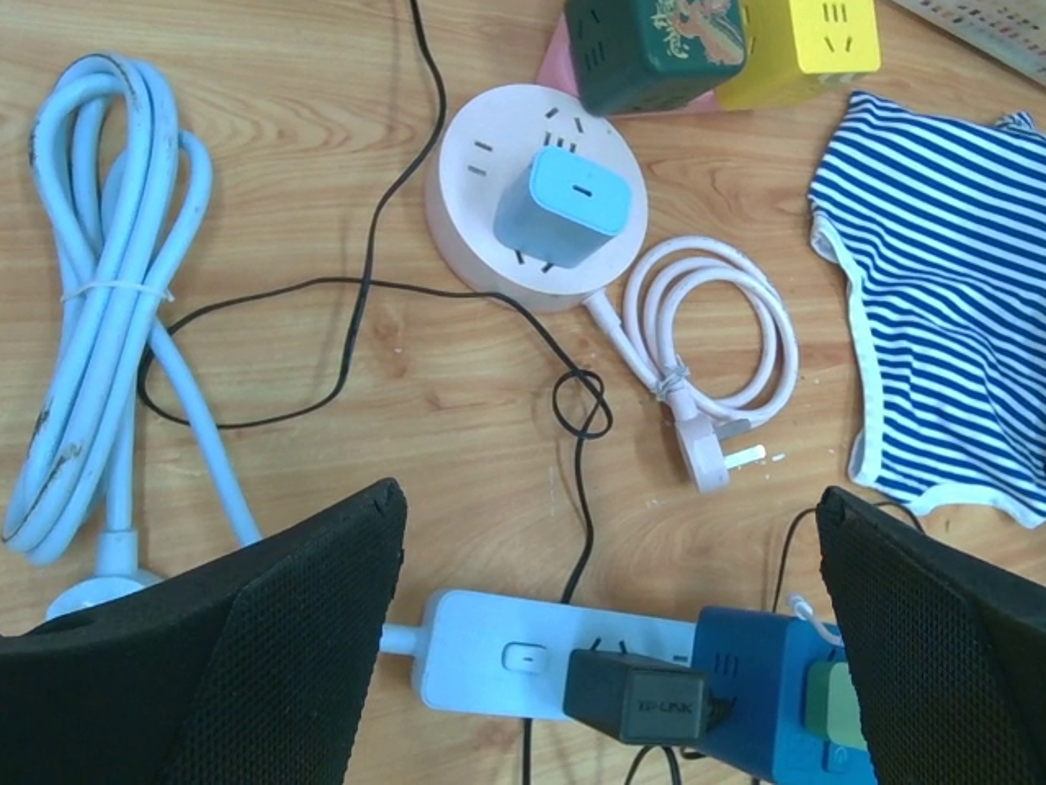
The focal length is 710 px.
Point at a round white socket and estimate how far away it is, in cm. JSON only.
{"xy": [517, 118], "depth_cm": 31.5}
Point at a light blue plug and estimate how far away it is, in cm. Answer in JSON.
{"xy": [564, 205], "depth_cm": 26.9}
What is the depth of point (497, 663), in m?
0.269
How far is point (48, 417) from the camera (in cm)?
21.1
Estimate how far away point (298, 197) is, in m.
0.296
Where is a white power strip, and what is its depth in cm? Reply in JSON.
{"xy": [492, 645], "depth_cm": 27.0}
